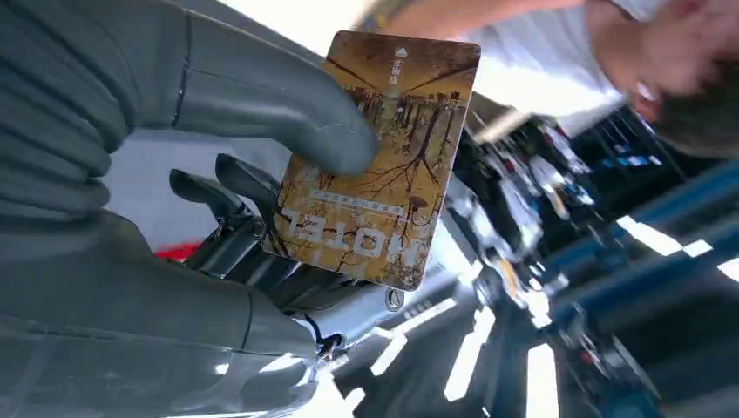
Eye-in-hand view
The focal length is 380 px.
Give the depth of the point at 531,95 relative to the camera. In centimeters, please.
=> 63.7 cm
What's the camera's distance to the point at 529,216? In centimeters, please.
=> 193.6 cm
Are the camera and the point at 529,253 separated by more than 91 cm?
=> yes
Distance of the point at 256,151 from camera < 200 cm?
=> yes
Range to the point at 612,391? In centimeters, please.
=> 176.6 cm
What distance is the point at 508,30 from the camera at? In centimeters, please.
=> 56.3 cm
